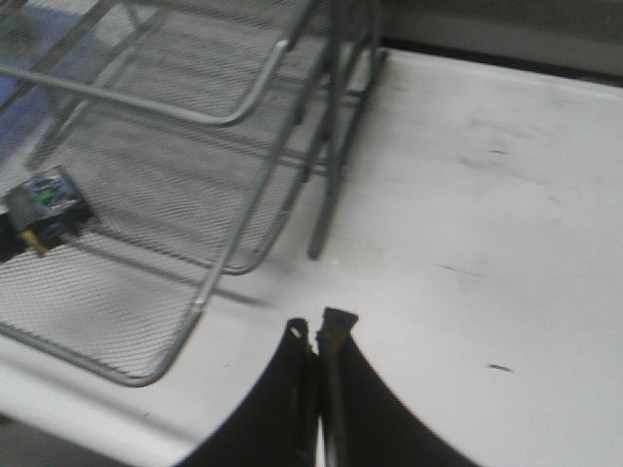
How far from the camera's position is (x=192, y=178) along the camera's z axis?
440mm

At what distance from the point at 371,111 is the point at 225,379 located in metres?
0.299

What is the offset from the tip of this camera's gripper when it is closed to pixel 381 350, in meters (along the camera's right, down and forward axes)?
(0.049, 0.061, 0.231)

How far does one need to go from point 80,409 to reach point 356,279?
0.215 m

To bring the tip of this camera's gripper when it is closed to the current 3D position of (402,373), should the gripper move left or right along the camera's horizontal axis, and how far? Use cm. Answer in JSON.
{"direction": "right", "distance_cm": 6.3}

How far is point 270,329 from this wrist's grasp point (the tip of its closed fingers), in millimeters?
247

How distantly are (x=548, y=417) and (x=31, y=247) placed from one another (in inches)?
13.57

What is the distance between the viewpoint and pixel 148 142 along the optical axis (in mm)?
467

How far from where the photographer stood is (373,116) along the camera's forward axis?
0.489 metres

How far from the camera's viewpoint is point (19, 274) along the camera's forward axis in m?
0.389

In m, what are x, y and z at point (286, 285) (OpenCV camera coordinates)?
(-0.017, 0.050, 0.379)

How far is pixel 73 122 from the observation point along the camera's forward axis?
19.09 inches

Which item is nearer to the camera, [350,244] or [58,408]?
[58,408]

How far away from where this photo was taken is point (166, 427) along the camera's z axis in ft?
1.043

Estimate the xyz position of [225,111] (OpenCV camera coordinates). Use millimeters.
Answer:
(-46, -62, 267)

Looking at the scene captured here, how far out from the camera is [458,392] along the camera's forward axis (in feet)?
1.083

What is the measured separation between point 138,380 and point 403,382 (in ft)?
0.591

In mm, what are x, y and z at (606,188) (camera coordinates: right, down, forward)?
(266, -30, 431)

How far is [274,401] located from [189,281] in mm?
317

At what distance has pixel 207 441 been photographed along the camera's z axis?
0.221 ft

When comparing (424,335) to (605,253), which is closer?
(424,335)

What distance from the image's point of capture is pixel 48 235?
28.8 centimetres

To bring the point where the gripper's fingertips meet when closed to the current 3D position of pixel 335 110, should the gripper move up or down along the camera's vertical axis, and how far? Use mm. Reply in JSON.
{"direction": "up", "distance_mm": 115}

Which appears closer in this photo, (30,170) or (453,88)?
(30,170)

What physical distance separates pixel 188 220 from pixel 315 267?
11.9 cm

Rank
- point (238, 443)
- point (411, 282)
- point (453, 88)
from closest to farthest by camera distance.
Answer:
point (238, 443) < point (411, 282) < point (453, 88)

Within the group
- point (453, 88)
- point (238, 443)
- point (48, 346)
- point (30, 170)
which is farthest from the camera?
point (453, 88)
